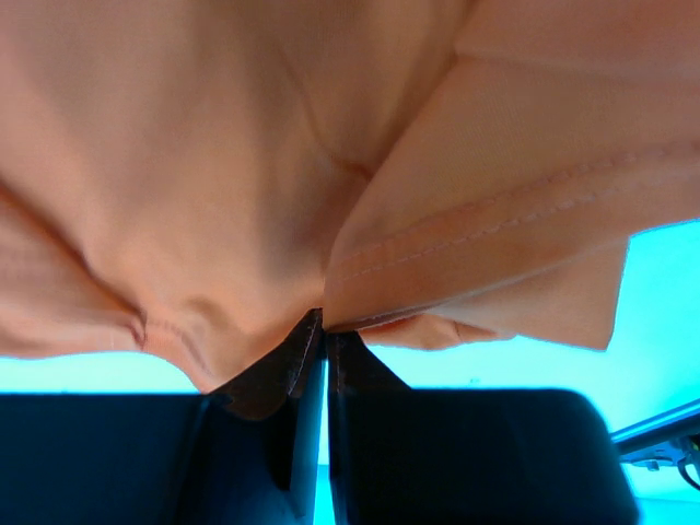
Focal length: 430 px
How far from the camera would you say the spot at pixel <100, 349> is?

20.8 cm.

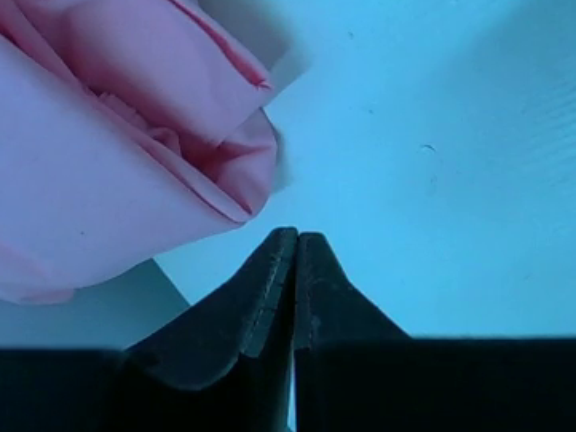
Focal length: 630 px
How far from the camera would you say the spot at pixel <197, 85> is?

25.2 cm.

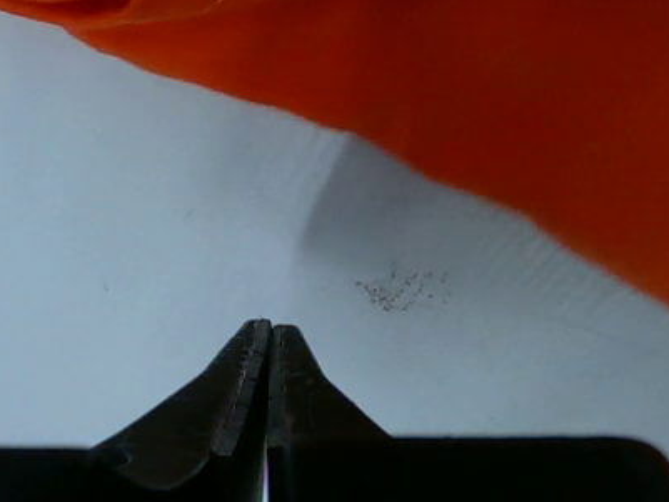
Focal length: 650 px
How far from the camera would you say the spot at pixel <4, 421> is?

25.8 cm.

